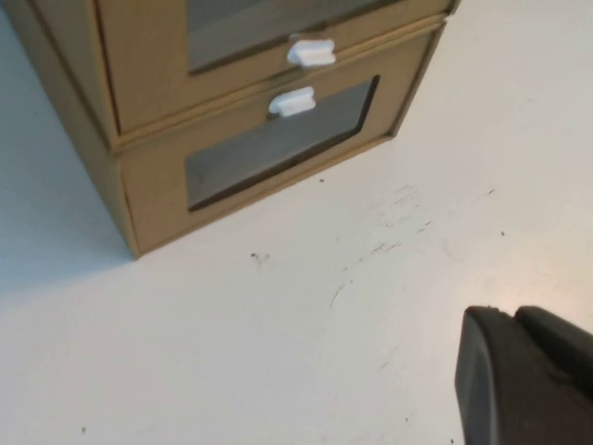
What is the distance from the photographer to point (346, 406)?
296 mm

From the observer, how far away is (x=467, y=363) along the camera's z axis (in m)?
0.111

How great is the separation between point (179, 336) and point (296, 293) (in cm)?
7.0

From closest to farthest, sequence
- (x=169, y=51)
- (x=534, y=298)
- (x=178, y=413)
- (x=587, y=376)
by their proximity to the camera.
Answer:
(x=587, y=376), (x=169, y=51), (x=178, y=413), (x=534, y=298)

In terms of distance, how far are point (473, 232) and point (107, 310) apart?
22.8 cm

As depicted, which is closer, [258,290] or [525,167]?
[258,290]

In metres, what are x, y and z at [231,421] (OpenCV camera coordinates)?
(-0.030, 0.097, 0.285)

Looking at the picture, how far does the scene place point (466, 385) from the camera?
0.111m

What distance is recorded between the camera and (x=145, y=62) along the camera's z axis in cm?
20.7

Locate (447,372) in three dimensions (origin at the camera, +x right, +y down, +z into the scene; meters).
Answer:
(0.087, 0.079, 0.313)

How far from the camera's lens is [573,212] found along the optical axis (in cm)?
38.0

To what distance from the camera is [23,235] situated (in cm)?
31.8

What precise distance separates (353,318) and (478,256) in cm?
9.4

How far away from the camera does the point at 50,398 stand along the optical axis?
27.9 cm

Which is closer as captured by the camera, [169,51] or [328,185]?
[169,51]

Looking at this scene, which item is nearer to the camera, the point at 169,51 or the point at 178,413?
the point at 169,51

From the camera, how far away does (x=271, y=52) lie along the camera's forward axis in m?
0.241

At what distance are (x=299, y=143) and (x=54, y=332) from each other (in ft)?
0.556

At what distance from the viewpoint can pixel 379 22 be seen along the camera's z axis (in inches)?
10.56

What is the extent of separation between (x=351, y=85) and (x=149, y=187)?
0.392ft

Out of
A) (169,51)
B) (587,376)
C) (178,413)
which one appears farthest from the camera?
(178,413)

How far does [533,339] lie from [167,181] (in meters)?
0.209

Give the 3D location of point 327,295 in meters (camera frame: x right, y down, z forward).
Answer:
(0.022, 0.039, 0.328)
